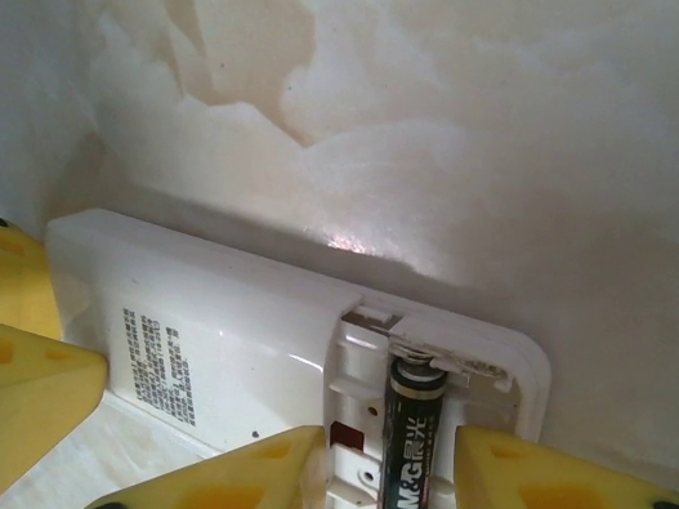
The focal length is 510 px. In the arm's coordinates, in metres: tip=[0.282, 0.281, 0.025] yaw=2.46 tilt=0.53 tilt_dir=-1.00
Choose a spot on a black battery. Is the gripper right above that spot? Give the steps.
Black battery: pixel (411, 460)
Going straight down, the gripper lands at: (391, 450)
Gap right in the image ~ 0.004 m
Gap up in the image ~ 0.000 m
Image right, in the arm's axes = (cos(yaw), sin(yaw)) = (cos(2.46), sin(2.46)) = (-0.777, 0.630)
Image up, in the arm's axes = (-sin(yaw), cos(yaw)) = (-0.630, -0.777)
Move = gap right * image right + gap up * image up = 0.004 * (-0.777, 0.630) + 0.000 * (-0.630, -0.777) = (-0.003, 0.003) m
Goal = tip + move = (0.282, 0.281) + (-0.003, 0.003) = (0.279, 0.284) m
Length of the move = sqrt((-0.003)**2 + 0.003**2) = 0.004 m
Lined up (within 0.02 m)? 0.004 < 0.02, so yes
